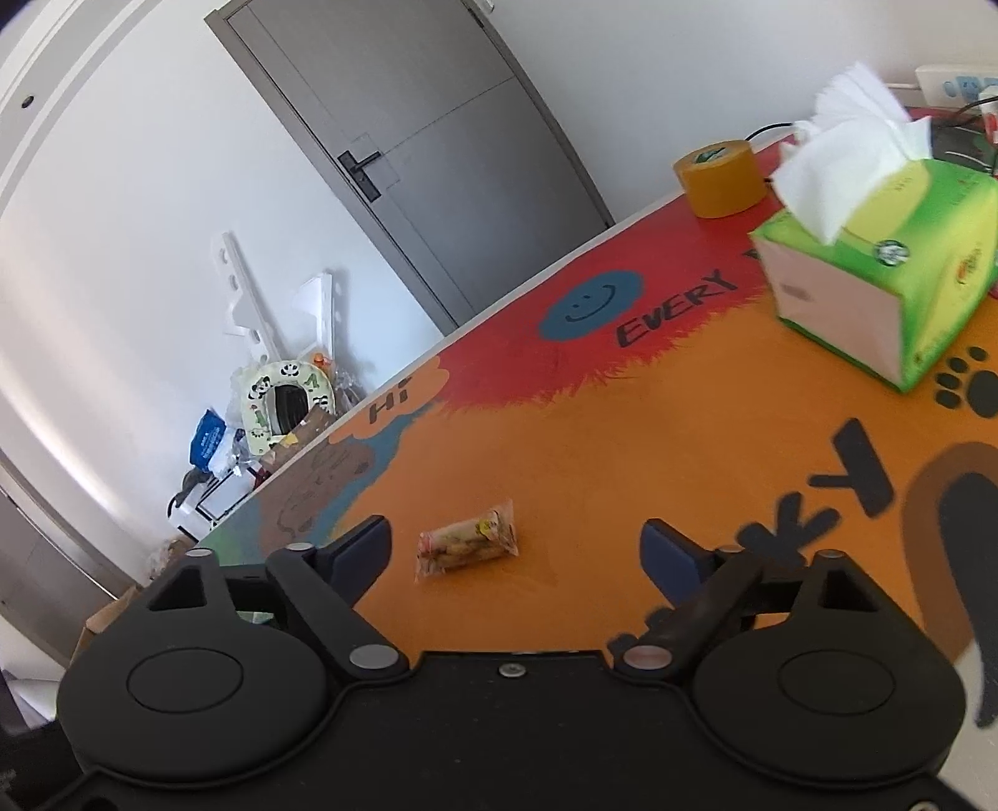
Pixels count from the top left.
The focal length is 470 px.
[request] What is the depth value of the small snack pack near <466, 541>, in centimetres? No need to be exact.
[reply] About 21 cm.
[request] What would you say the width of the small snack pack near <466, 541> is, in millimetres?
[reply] About 23 mm.
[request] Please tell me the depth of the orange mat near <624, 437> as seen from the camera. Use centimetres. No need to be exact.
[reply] About 23 cm.
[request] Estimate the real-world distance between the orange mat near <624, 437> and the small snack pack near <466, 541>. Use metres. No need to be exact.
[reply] About 0.09 m.
